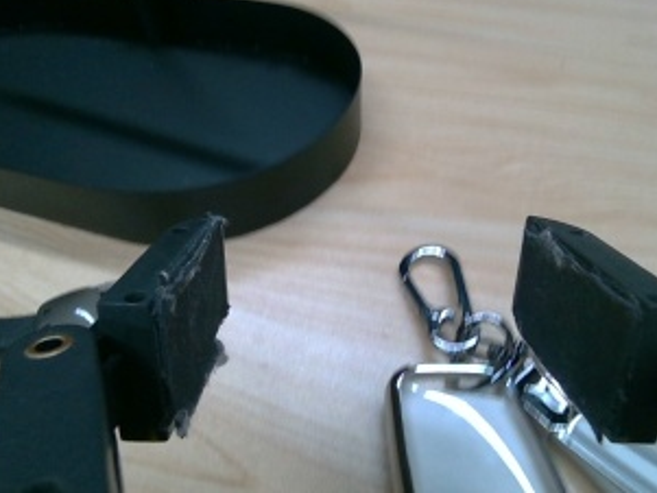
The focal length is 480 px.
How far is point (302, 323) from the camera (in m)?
0.160
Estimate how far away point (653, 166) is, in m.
0.204
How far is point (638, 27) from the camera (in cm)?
28.8
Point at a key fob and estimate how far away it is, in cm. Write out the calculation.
Location: (468, 443)
Edge pixels: (389, 428), (533, 428)
Span in the image = 533 − 389 = 144 px
Real span ≈ 3.7 cm
Depth = focal length × real span / span in the image = 480 × 3.7 / 144 = 12.3 cm
